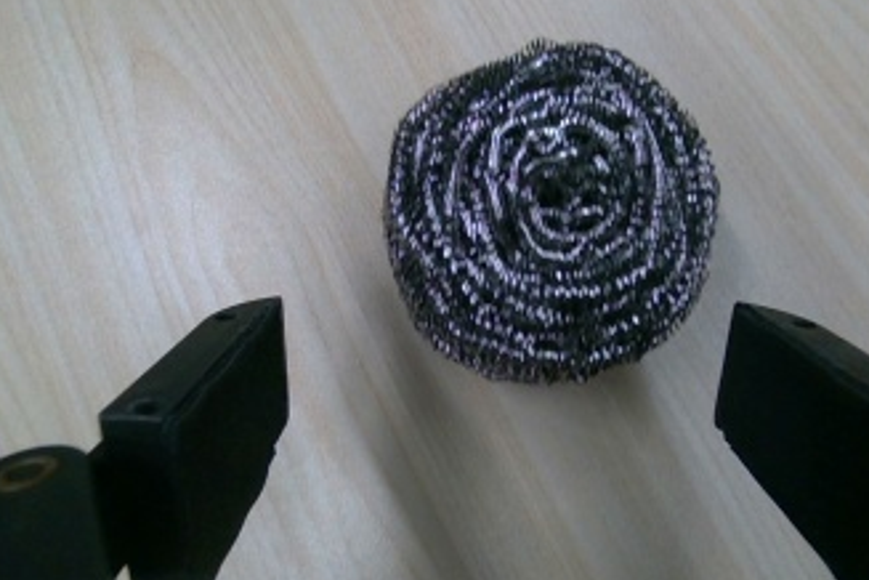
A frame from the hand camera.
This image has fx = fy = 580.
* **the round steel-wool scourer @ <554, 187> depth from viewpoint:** 9.2 cm
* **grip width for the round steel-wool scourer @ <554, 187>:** 5.7 cm
